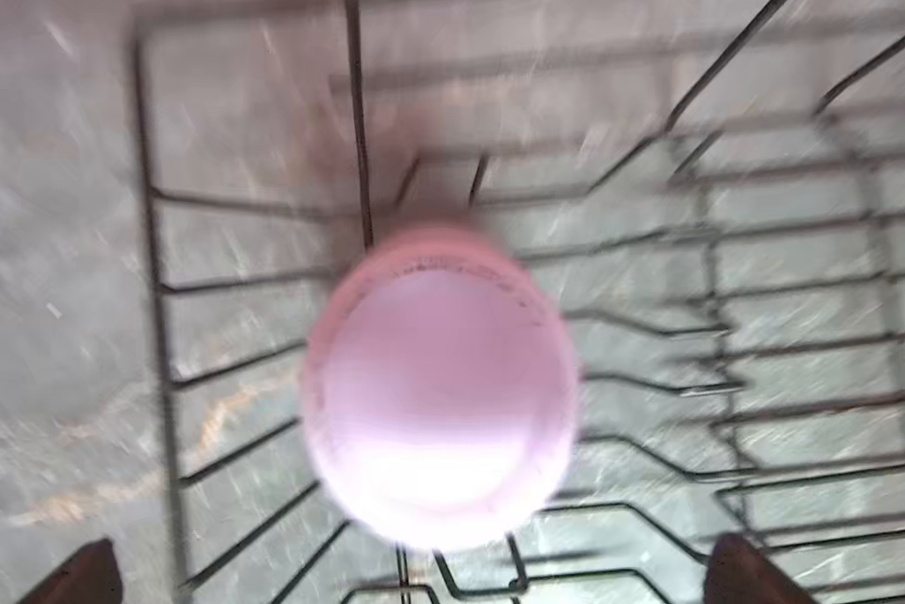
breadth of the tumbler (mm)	62
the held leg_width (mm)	Not in this picture
